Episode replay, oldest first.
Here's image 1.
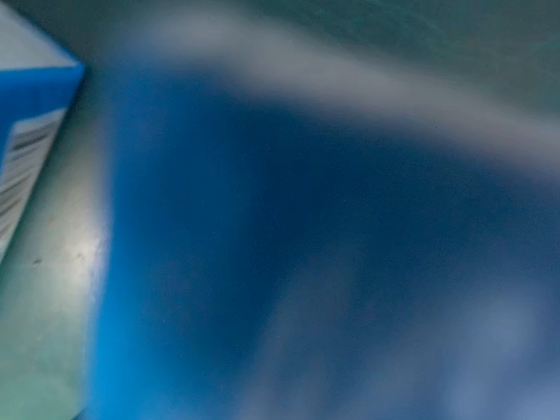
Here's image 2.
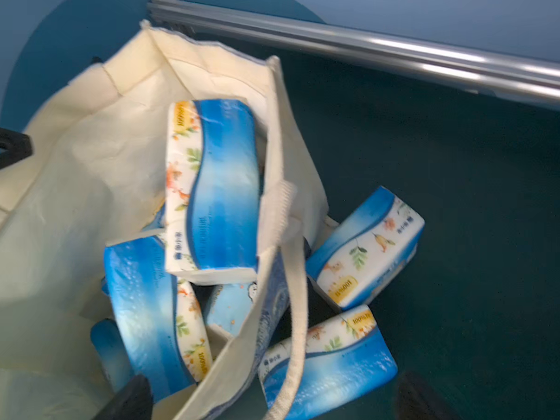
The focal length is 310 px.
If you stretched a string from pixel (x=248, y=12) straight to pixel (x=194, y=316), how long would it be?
Best guess: 55.1 centimeters.
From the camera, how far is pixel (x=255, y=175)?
I'd estimate 25.2 centimeters.
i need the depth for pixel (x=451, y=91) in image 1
It's roughly 10.0 centimeters from the lens.
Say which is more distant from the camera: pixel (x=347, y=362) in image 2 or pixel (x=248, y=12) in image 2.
Pixel (x=248, y=12) in image 2 is the farther one.
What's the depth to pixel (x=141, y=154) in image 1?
Approximately 9.6 centimeters.
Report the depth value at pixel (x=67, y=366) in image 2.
Pixel (x=67, y=366) in image 2 sits about 31.8 centimeters away.
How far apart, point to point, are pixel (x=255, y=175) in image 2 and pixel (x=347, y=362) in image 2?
It comes to 20.2 centimeters.
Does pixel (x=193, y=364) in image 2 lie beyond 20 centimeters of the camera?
Yes.
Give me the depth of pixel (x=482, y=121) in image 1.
Looks like 10.4 centimeters.
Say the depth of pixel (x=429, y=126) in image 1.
Estimated at 10.3 centimeters.
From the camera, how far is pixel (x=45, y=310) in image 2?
Looks like 28.6 centimeters.
